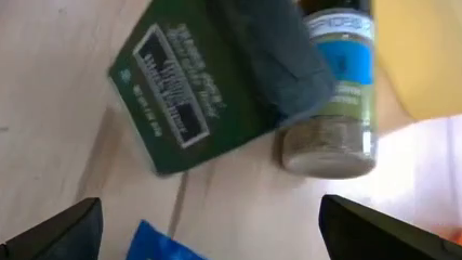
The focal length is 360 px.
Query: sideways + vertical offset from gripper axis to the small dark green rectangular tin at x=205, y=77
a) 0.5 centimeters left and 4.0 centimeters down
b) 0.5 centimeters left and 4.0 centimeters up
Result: b)
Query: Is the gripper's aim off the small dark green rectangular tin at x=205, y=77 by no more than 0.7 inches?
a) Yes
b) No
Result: b)
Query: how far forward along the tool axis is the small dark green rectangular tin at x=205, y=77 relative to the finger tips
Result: 1.5 centimeters
